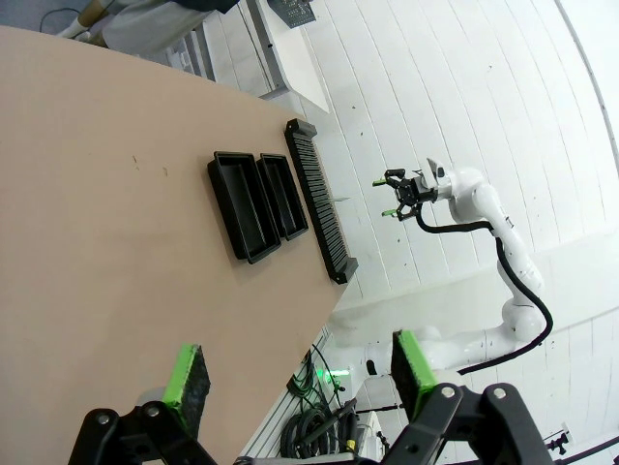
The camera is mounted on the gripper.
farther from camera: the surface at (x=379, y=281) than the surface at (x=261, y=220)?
Yes

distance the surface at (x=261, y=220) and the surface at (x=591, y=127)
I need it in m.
2.17 m

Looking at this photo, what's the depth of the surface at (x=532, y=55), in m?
1.65 m

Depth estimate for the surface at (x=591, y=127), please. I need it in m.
1.59 m

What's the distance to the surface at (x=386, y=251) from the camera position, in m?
2.13 m

